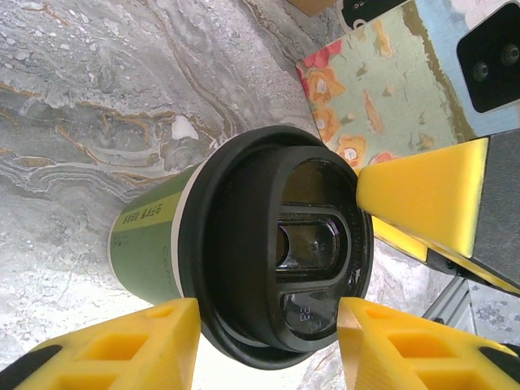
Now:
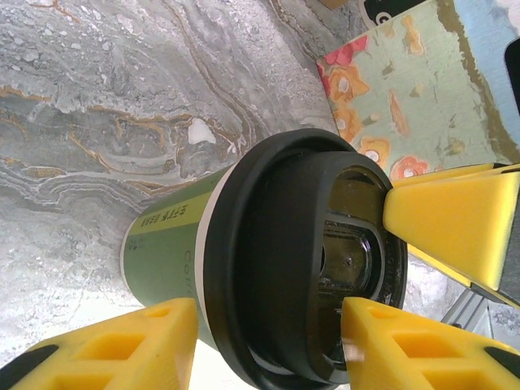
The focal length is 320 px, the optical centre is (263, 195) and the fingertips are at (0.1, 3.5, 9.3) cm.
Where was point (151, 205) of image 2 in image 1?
[135, 199]
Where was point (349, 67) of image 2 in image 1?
[326, 70]
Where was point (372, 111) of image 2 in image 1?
[349, 111]
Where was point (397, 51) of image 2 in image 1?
[369, 54]
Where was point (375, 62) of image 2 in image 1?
[350, 65]
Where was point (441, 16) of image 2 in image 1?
[407, 21]
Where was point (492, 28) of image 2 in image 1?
[452, 31]
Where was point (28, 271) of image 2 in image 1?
[18, 253]
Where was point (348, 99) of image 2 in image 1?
[327, 100]
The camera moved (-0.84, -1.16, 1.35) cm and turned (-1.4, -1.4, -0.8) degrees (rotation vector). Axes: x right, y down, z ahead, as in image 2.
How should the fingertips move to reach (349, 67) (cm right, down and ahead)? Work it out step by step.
In image 1: (326, 70)
Lens distortion: small
Corrected for the turn = (326, 70) rotated by (1.4, 1.4, 0.8) degrees = (337, 61)
Shift in x = 337 - 349 = -12 px
Pixels from centre = 337 - 263 = 74 px
Depth = (focal length × move right - pixels from centre × move ahead) / shift = (320 × (-0.84) - 74 × 1.35) / (-12) = (-268.8 - 99.9) / (-12) = -368.7 / (-12) = 30.7 cm
Right of the camera = (x - centre x) × depth / focal length = (349 - 263) × 30.7 / 320 = 8.3 cm
Down from the camera = (y - centre y) × depth / focal length = (67 - 195) × 30.7 / 320 = -12.3 cm
Offset = (right, down, depth) - fingertips = (8.3, -12.3, 30.7) - (0.1, 3.5, 9.3) = (8.2, -15.8, 21.4) cm
Between the fingers? no
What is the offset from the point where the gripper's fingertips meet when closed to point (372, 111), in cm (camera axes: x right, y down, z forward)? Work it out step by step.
In image 1: (349, 111)
Lens distortion: small
Corrected for the turn = (349, 111) rotated by (1.4, 1.4, 0.8) degrees = (359, 103)
Shift in x = 359 - 372 = -13 px
Pixels from centre = 359 - 263 = 96 px
Depth = (focal length × move right - pixels from centre × move ahead) / shift = (320 × (-0.84) - 96 × 1.35) / (-13) = (-268.8 - 129.6) / (-13) = -398.4 / (-13) = 30.6 cm
Right of the camera = (x - centre x) × depth / focal length = (372 - 263) × 30.6 / 320 = 10.4 cm
Down from the camera = (y - centre y) × depth / focal length = (111 - 195) × 30.6 / 320 = -8.0 cm
Offset = (right, down, depth) - fingertips = (10.4, -8.0, 30.6) - (0.1, 3.5, 9.3) = (10.3, -11.5, 21.3) cm
Between the fingers? no
